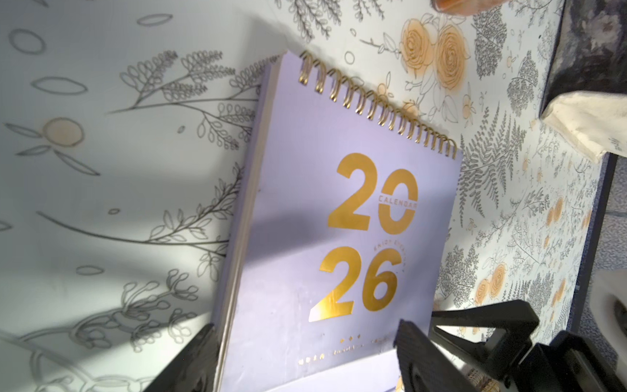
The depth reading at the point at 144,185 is 3.3 inches.
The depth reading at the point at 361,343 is 6.5 inches.
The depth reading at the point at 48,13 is 2.6 inches.
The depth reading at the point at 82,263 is 3.1 inches.
